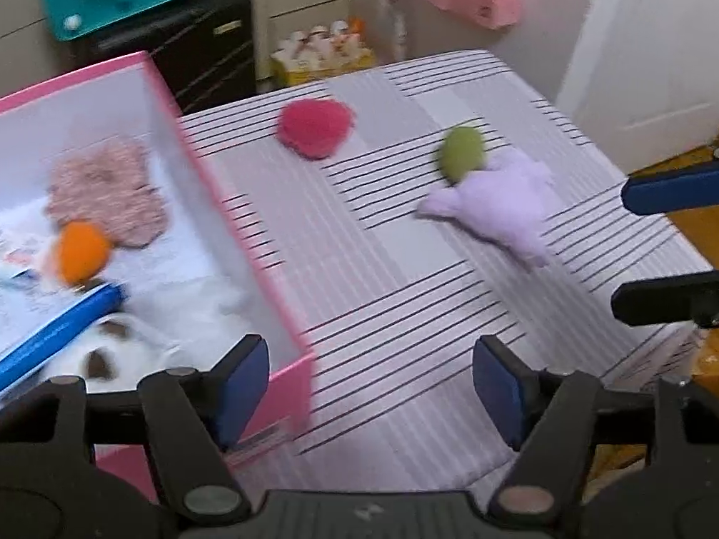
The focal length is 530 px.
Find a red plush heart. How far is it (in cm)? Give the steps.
Location: (315, 128)
Opposite edges: (284, 106), (343, 143)
Size in the image = √((343 − 284)² + (143 − 106)²) = 70 px
Physical size ≈ 6.1 cm
Distance from the camera = focal length × physical size ÷ size in the image = 530 × 6.1 ÷ 70 = 46.2 cm
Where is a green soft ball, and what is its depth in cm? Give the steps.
Location: (461, 154)
Opposite edges: (437, 165), (483, 138)
Size in the image = √((483 − 437)² + (165 − 138)²) = 53 px
Physical size ≈ 4.7 cm
Distance from the camera = focal length × physical size ÷ size in the image = 530 × 4.7 ÷ 53 = 47.0 cm
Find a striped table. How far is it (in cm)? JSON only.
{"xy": [431, 324], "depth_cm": 36.9}
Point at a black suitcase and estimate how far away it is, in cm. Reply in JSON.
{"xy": [188, 42], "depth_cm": 91.3}
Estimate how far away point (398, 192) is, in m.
0.45
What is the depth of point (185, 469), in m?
0.07
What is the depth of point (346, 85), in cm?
54.6
